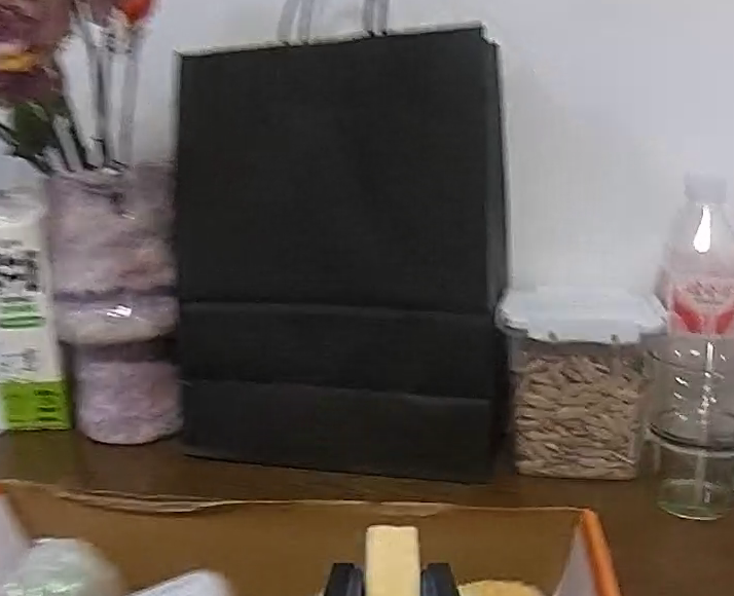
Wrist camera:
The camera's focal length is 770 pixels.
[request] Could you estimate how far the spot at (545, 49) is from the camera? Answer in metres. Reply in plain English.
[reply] The camera sees the spot at (545, 49) at a depth of 0.602 metres.
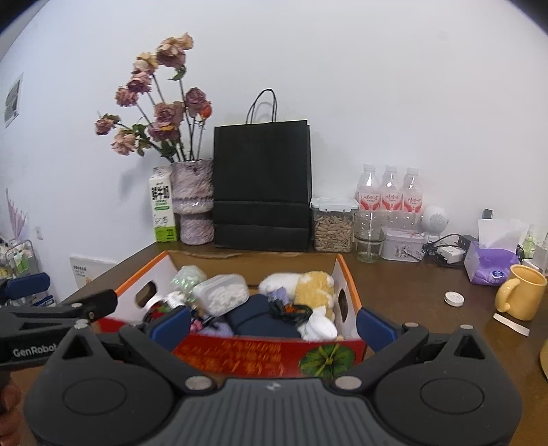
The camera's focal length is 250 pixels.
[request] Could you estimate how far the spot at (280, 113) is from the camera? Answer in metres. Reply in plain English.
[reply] The camera sees the spot at (280, 113) at a depth of 0.656 metres.
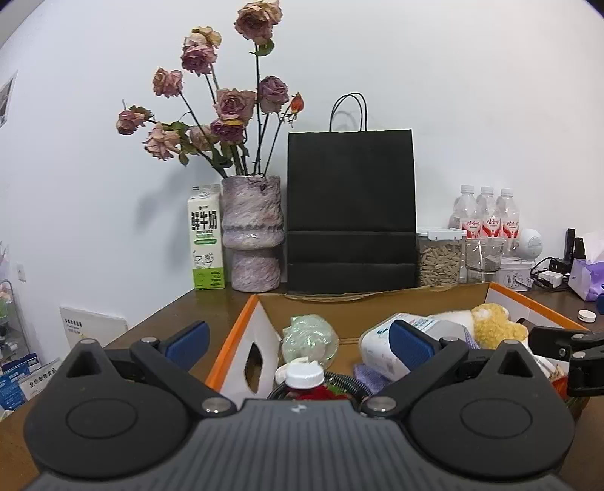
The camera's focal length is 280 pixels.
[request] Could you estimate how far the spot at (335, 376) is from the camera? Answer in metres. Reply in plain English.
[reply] The camera sees the spot at (335, 376) at a depth of 0.230 metres.
